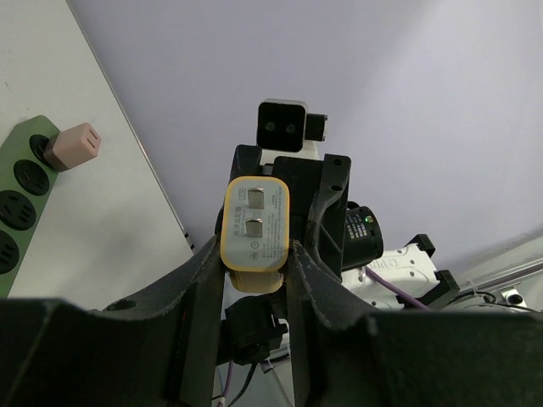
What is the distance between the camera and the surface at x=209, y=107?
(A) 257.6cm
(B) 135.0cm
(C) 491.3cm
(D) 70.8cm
D
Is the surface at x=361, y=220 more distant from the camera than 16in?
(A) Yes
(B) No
B
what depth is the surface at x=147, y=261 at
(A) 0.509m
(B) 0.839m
A
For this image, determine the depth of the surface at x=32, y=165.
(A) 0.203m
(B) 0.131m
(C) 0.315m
C
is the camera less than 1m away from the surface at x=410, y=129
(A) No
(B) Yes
B
